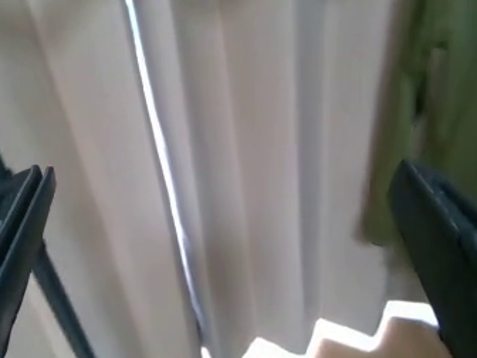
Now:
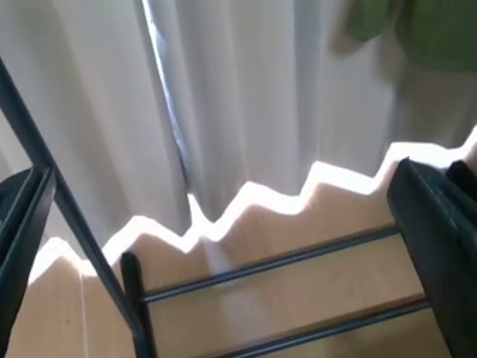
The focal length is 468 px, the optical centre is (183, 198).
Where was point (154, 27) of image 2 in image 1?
[181, 231]
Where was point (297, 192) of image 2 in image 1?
[303, 350]
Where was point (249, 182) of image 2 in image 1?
[258, 338]
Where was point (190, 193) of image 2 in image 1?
[204, 348]
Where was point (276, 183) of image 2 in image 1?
[283, 341]
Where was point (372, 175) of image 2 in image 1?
[372, 334]
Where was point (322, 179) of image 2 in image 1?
[327, 335]
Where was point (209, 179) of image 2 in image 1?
[221, 338]
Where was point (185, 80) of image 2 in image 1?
[204, 267]
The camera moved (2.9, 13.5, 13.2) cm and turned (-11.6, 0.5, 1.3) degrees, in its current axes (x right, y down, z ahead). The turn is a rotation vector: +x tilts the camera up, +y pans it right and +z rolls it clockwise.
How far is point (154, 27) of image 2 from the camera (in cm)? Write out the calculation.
Match in image 1: (181, 231)
Lens distortion: small
Without the rotation = (181, 231) rotated by (11.6, -0.5, -1.3) degrees = (177, 136)
Shift in y = 136 - 27 = 109 px
Pixels from centre = 136 - 198 = -62 px
Depth = (focal length * move down - pixels from centre * move ahead) / shift = (468 * 13.5 - (-62) * 13.2) / 109 = (6318 - (-818.4)) / 109 = 7136.4 / 109 = 65.5 cm
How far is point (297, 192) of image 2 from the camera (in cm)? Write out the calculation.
Match in image 1: (303, 350)
Lens distortion: small
Without the rotation = (303, 350) rotated by (11.6, -0.5, -1.3) degrees = (296, 248)
Shift in y = 248 - 192 = 56 px
Pixels from centre = 248 - 198 = 50 px
Depth = (focal length * move down - pixels from centre * move ahead) / shift = (468 * 13.5 - 50 * 13.2) / 56 = (6318 - 660) / 56 = 5658 / 56 = 101.0 cm
